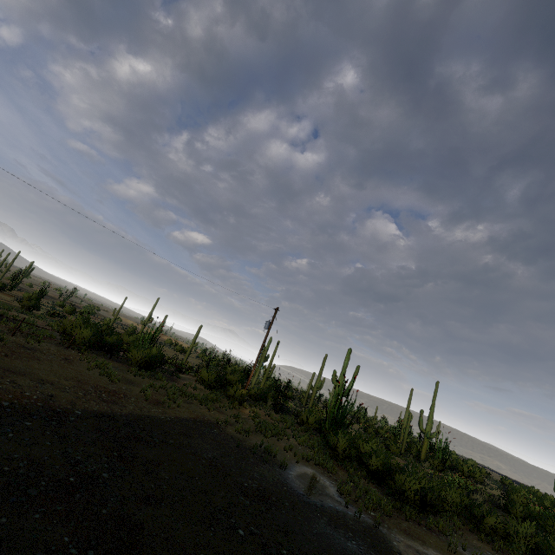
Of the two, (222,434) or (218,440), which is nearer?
(218,440)

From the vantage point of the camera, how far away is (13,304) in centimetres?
3297

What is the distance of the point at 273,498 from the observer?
8.08 m

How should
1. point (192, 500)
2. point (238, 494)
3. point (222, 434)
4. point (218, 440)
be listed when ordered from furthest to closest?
point (222, 434), point (218, 440), point (238, 494), point (192, 500)

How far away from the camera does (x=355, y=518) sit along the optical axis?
9.27 m

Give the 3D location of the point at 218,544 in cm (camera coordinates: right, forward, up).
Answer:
(-108, 513, -493)

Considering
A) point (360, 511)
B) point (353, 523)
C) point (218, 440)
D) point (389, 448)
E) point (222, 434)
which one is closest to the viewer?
point (353, 523)

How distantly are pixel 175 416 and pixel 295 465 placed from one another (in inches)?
227

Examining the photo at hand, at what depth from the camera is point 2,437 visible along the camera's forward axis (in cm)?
543

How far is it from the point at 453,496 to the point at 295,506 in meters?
12.3

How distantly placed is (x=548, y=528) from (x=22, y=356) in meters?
31.7

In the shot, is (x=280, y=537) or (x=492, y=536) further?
(x=492, y=536)

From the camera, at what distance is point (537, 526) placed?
20766mm

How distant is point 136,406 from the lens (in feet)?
37.3

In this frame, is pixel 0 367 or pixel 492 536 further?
pixel 492 536

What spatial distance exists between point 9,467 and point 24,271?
87.7 meters

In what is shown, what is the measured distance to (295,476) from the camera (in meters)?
11.0

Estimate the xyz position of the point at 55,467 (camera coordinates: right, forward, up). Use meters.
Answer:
(-4.18, 5.23, -3.59)

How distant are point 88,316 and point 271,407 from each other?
654 inches

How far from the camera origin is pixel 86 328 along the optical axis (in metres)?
16.6

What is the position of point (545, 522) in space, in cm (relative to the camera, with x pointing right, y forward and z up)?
(1818, 1880, -1659)

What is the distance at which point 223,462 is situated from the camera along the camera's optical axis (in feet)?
29.7

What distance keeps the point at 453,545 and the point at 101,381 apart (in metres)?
15.2
